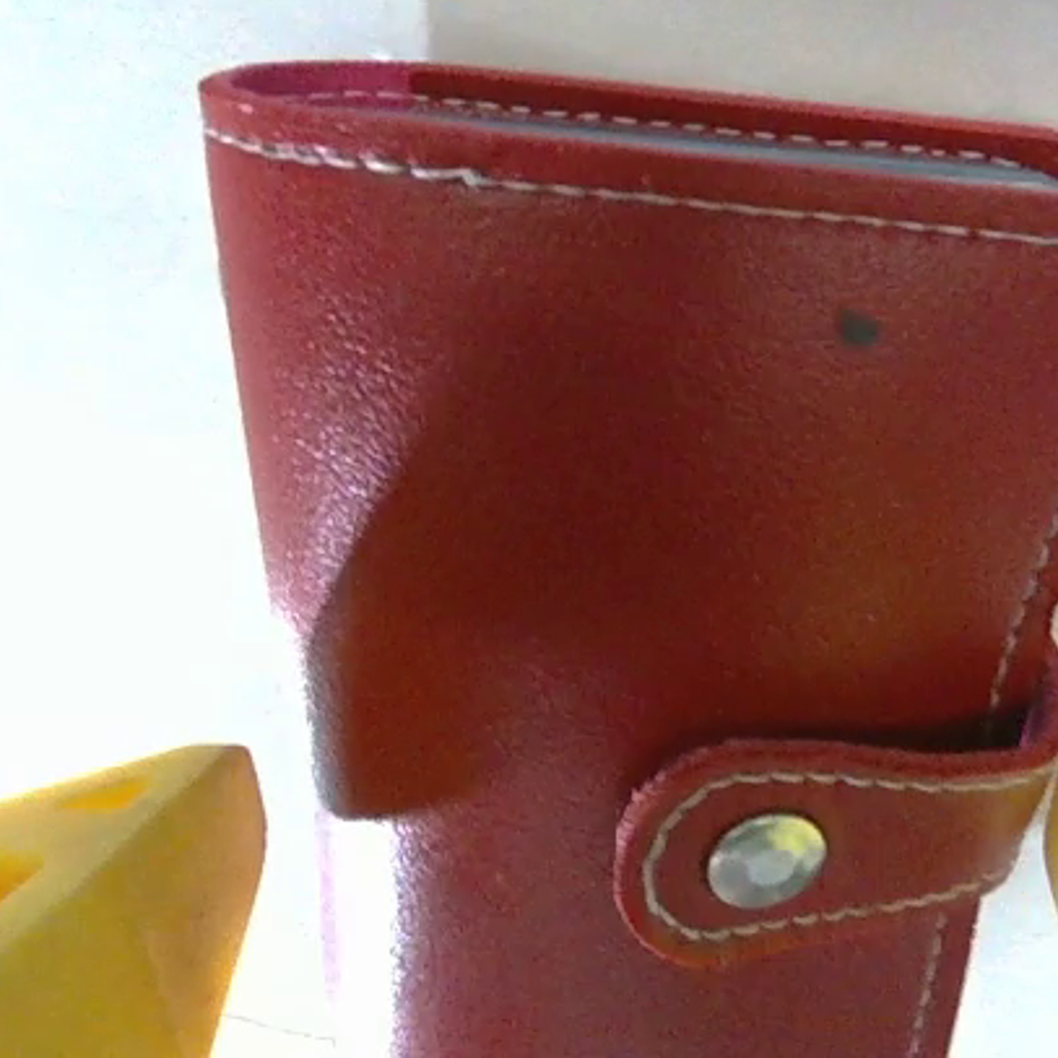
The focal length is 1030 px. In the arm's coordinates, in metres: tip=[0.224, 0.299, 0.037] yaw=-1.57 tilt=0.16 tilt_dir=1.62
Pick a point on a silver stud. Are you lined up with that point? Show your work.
Silver stud: pixel (765, 861)
Where the gripper would land: (656, 799)
Gap right in the picture ≈ 0.010 m
Gap up in the picture ≈ 0.005 m, after correcting for the viewing angle (in raw pixels, the point is below the landing spot)
Picture right, in the arm's axes = (cos(yaw), sin(yaw)) = (cos(-1.57), sin(-1.57)) = (0.001, -1.000)
Picture up, in the arm's axes = (-sin(yaw), cos(yaw)) = (1.000, 0.001)
Move = gap right × picture right + gap up × picture up = 0.010 × (0.001, -1.000) + 0.005 × (1.000, 0.001) = (0.005, -0.010) m
Goal = tip + move = (0.224, 0.299) + (0.005, -0.010) = (0.229, 0.289) m
Length of the move = √(0.005² + (-0.010)²) = 0.011 m
Lined up (within 0.02 m)? 0.011 < 0.02, so yes
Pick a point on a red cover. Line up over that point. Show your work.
Red cover: pixel (684, 466)
Where the gripper would land: (656, 799)
Gap right in the picture ≈ 0.002 m
Gap up in the picture ≈ 0.037 m
Picture right, in the arm's axes = (cos(yaw), sin(yaw)) = (cos(-1.57), sin(-1.57)) = (0.001, -1.000)
Picture up, in the arm's axes = (-sin(yaw), cos(yaw)) = (1.000, 0.001)
Move = gap right × picture right + gap up × picture up = 0.002 × (0.001, -1.000) + 0.037 × (1.000, 0.001) = (0.037, -0.002) m
Goal = tip + move = (0.224, 0.299) + (0.037, -0.002) = (0.261, 0.297) m
Length of the move = √(0.037² + (-0.002)²) = 0.037 m
Lined up before moving (within 0.02 m)? 0.037 ≥ 0.02, so no
